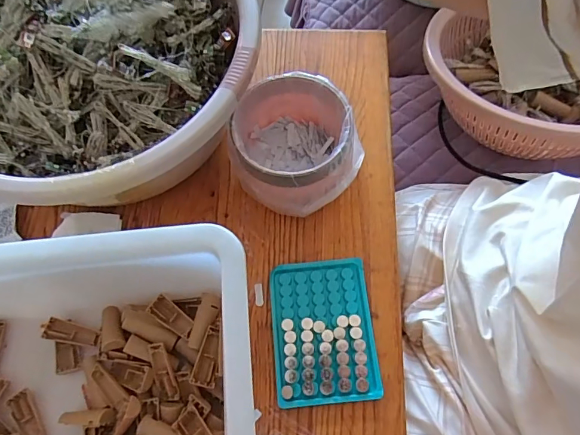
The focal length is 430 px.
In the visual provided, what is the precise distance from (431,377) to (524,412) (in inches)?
4.04

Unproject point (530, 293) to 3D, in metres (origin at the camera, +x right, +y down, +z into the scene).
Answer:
(0.192, 0.061, 0.342)

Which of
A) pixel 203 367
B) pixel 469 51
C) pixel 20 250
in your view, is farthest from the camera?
pixel 469 51

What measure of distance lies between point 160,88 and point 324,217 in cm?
20.8

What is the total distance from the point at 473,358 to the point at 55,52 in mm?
479

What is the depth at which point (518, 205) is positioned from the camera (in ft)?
1.384

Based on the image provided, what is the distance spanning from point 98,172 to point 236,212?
160mm

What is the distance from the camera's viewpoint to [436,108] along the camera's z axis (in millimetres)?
620

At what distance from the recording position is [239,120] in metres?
0.460

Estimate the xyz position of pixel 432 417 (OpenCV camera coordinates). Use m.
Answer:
(0.132, 0.186, 0.399)

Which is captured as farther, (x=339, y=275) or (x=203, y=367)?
(x=339, y=275)

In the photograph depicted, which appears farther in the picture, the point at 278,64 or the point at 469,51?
the point at 469,51

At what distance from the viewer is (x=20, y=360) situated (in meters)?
0.409

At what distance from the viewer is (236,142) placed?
40.4cm

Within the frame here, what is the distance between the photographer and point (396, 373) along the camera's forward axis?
40.2 cm

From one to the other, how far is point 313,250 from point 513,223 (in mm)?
196

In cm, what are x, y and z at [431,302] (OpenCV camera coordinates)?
(14.8, 8.9, 44.7)

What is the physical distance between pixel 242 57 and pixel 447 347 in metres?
0.333

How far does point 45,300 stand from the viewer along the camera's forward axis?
15.59 inches

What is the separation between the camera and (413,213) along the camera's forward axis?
0.485m

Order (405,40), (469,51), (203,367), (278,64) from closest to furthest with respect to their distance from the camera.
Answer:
(203,367), (278,64), (469,51), (405,40)

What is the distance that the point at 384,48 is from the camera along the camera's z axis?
552 millimetres

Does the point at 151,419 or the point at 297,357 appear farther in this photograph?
the point at 297,357
